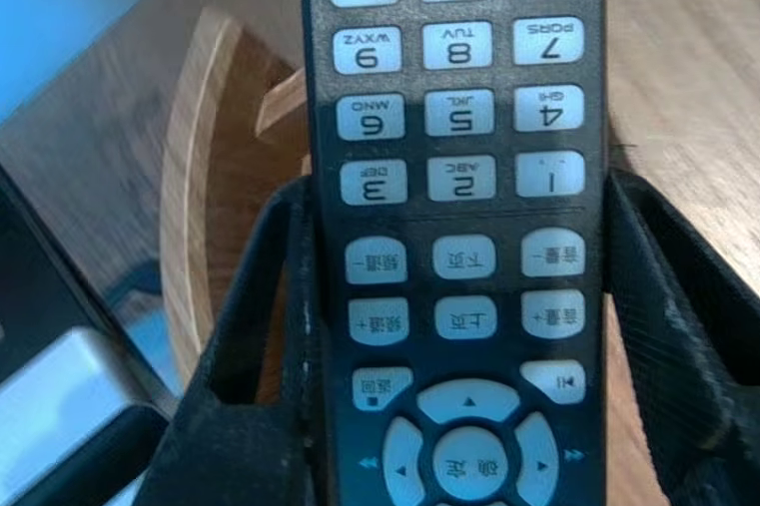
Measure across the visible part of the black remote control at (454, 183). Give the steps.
Actual span ≈ 4.6 cm
Opposite edges: (315, 184), (602, 182)
Span in pixels = √((602 − 315)² + (184 − 182)²) = 287 px
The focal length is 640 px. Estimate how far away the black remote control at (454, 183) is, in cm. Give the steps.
Distance = focal length × actual span ÷ span in pixels = 640 × 4.6 ÷ 287 = 10.3 cm
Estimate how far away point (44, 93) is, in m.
1.064
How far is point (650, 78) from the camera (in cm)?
20.7
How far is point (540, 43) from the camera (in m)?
0.098
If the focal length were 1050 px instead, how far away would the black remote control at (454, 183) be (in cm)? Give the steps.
Distance = focal length × actual span ÷ span in pixels = 1050 × 4.6 ÷ 287 = 16.8 cm
